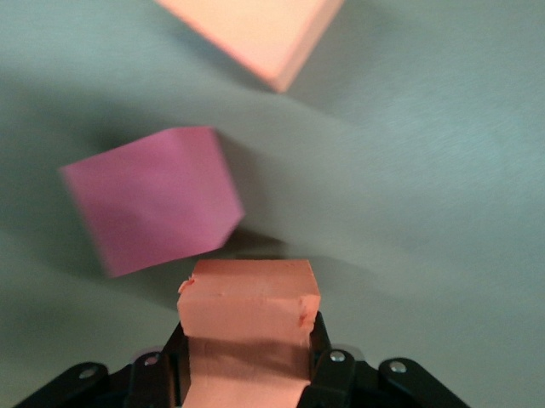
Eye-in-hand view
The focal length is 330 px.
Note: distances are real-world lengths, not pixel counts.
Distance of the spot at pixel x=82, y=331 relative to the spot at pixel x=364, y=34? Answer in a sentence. I get 26.9 cm.
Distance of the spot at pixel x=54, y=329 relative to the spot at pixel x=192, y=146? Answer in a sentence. I get 18.4 cm.
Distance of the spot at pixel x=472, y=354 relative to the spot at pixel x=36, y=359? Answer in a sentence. I get 31.4 cm.
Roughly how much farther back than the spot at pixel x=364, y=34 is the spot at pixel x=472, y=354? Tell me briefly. 3.7 cm.
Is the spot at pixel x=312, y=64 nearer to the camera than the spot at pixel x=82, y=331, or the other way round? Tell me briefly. The spot at pixel x=312, y=64, I think.
